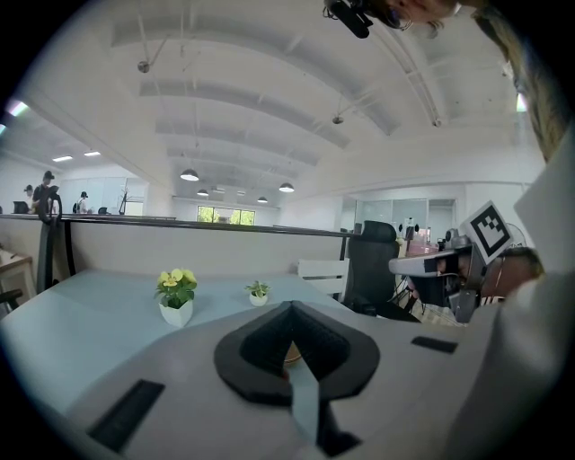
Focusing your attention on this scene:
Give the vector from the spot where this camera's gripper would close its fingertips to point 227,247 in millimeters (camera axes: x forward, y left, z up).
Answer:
(528, 317, -19)

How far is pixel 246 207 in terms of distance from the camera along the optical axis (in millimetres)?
5360

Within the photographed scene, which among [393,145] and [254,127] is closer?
[393,145]

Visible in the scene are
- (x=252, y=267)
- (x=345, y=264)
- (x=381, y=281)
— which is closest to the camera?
(x=252, y=267)

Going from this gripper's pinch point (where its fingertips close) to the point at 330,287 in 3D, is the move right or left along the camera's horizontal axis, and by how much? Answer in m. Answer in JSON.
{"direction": "right", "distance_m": 0.263}

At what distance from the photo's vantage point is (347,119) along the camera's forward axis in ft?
7.893

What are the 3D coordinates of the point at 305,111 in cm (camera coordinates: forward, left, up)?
(244.2, -36.7, 274.6)

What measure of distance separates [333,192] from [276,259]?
3.870 m

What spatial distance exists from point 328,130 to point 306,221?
125.92 inches

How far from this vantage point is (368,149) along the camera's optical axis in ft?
9.597

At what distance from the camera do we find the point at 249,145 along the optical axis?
3.511m

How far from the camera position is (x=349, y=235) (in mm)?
1050

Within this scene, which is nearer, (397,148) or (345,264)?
(345,264)

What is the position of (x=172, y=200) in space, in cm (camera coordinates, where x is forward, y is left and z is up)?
(427.5, 463.4, 127.7)

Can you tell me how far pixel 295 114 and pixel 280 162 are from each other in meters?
1.945

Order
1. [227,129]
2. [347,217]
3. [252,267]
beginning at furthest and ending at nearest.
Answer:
[347,217]
[227,129]
[252,267]

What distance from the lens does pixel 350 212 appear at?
183.20 inches

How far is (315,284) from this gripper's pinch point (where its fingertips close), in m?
0.779

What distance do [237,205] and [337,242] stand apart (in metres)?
5.080

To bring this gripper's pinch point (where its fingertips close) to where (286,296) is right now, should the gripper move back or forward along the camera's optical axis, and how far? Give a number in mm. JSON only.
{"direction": "forward", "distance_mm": 412}

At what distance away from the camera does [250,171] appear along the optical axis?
4.788m

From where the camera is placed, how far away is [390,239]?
3.346 feet

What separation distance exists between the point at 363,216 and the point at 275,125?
4244mm

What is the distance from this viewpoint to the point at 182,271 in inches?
10.98

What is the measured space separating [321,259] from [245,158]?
458.1cm

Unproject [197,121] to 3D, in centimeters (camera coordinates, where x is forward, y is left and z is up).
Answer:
(247.1, 236.7, 286.0)

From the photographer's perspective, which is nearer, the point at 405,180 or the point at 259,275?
the point at 259,275
